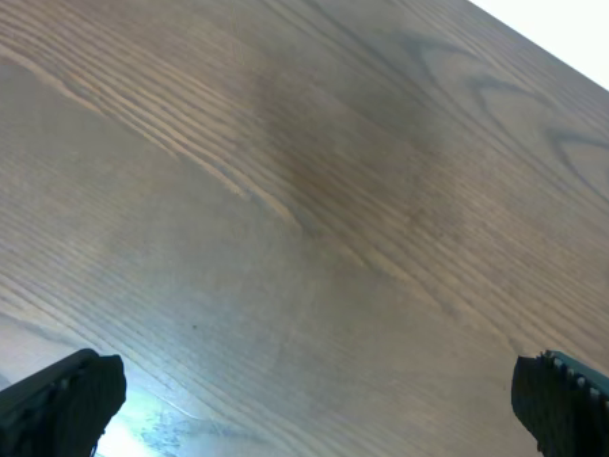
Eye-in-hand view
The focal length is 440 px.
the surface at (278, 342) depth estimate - 40.9cm
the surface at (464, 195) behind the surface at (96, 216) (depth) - 6.4cm
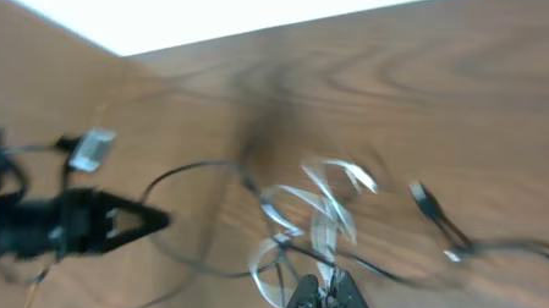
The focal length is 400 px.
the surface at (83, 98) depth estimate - 103.9cm
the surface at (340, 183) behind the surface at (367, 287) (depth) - 6.9cm
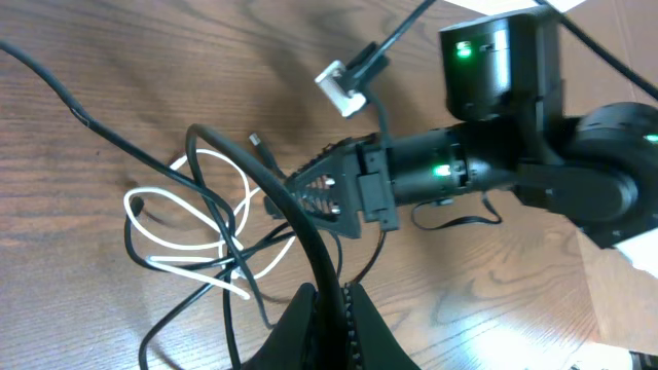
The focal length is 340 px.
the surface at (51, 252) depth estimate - 27.2cm
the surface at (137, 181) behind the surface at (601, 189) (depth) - 13.1cm
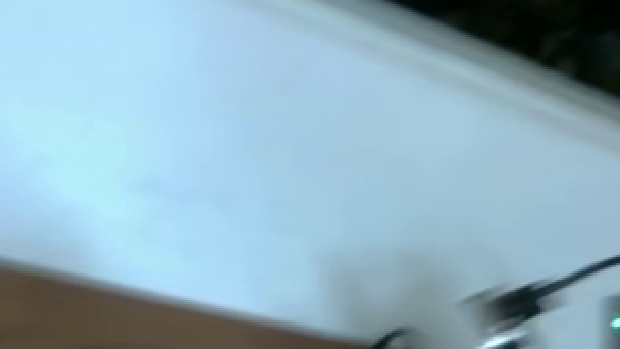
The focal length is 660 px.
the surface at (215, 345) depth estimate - 71.8cm
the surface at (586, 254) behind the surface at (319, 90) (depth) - 12.8cm
